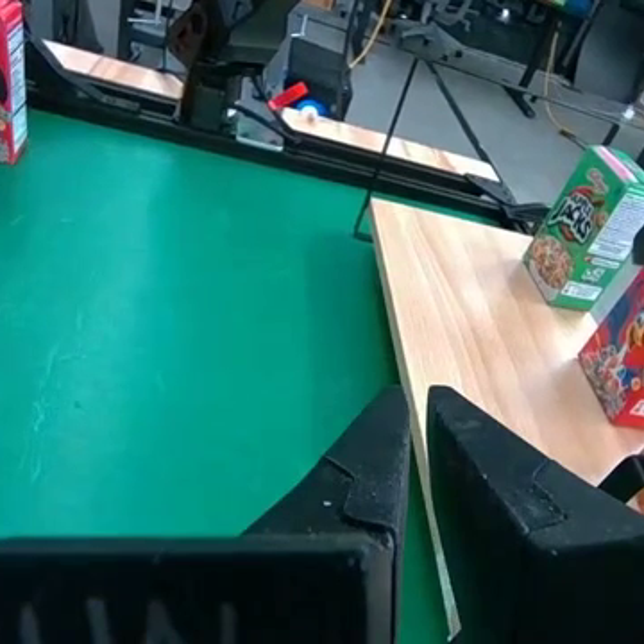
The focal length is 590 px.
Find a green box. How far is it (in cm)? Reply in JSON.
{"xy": [612, 199], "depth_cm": 44.8}
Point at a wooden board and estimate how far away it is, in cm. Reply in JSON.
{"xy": [485, 340], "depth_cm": 44.1}
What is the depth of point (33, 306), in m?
0.375
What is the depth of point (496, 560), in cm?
6.7
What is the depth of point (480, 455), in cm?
7.7
